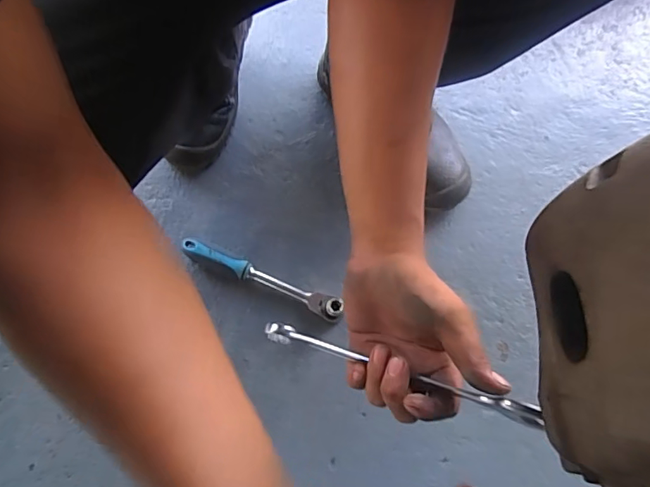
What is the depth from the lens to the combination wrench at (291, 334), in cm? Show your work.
Edges: (266, 327), (543, 420)
Real size across the line of sight: about 22.6 cm
Size in pixels = sqrt((543 - 266)^2 + (420 - 327)^2) = 292 px
Focal length: about 490 px
Distance = focal length * real size / size in pixels = 490 * 22.6 / 292 = 37.9 cm
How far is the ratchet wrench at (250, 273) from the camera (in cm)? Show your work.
Edges: (181, 248), (342, 313)
Real size across the line of sight: about 23.6 cm
Size in pixels = sqrt((342 - 181)^2 + (313 - 248)^2) = 174 px
Distance = focal length * real size / size in pixels = 490 * 23.6 / 174 = 66.5 cm
